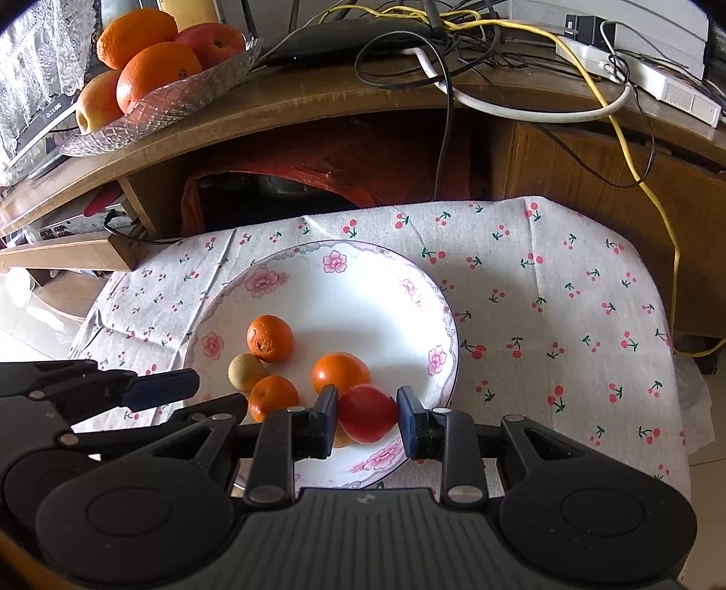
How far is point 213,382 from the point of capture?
0.722 ft

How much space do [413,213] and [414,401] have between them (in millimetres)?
197

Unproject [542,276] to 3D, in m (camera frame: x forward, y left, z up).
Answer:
(0.237, -0.138, 0.031)

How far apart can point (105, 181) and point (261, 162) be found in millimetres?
178

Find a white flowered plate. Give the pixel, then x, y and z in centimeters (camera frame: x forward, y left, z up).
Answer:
[345, 308], at (24.9, 1.5, 0.5)

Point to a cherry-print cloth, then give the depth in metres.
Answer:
(545, 318), 0.222 metres

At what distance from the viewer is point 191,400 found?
19.8 centimetres

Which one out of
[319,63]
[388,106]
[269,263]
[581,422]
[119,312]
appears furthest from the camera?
[119,312]

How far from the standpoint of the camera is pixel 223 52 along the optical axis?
23.5 cm

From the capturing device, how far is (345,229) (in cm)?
29.8

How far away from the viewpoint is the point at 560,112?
187 mm

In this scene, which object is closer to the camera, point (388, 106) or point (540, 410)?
point (540, 410)

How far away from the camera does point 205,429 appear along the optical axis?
80mm

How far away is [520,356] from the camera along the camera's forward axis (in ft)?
0.691

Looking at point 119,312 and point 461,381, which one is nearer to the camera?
point 461,381

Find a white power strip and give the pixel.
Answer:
[671,91]

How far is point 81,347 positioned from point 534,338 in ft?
1.475

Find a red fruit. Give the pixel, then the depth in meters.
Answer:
(367, 413), 0.132 meters

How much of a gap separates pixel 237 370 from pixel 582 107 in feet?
1.045

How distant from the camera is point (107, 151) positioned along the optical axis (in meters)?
0.241

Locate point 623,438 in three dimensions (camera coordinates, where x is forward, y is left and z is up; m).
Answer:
(0.161, -0.167, -0.080)
